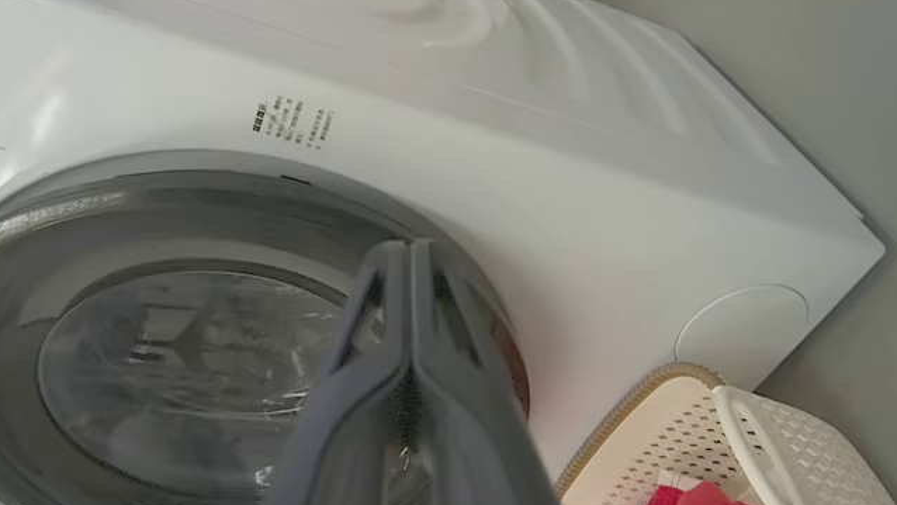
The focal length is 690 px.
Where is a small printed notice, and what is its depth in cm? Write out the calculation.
Pixel: (291, 121)
Edges: (255, 109), (329, 134)
Size in the image = sqrt((329 - 255)^2 + (134 - 109)^2) = 78 px
Actual size ≈ 4.9 cm
Depth = focal length * actual size / size in the image = 690 * 4.9 / 78 = 43.3 cm
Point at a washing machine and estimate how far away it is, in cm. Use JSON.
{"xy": [110, 83], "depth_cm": 41.9}
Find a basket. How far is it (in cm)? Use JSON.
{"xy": [698, 428], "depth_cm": 57.3}
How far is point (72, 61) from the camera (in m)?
0.410
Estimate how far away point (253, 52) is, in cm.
41.6
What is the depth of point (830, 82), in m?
0.656
